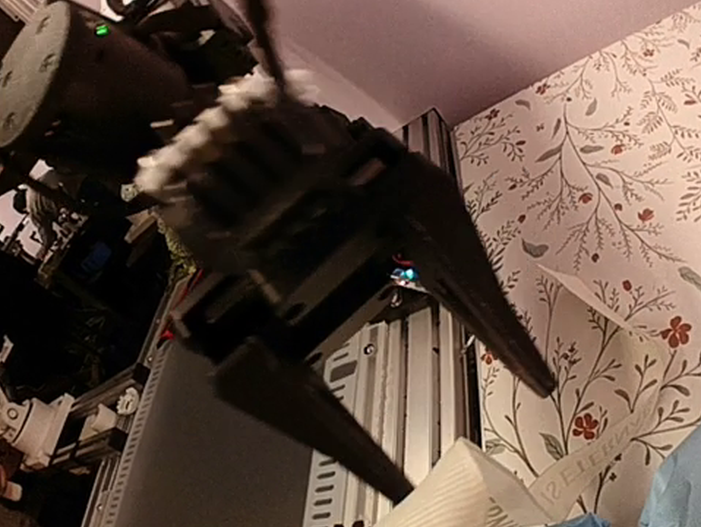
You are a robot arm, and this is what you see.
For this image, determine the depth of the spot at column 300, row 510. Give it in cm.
34.6 cm
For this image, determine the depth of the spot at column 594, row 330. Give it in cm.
28.6 cm
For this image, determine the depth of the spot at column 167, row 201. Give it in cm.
8.0 cm
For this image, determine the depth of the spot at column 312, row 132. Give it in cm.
8.4 cm
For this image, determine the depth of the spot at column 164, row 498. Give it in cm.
47.3 cm
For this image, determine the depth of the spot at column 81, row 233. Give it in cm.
310.2 cm
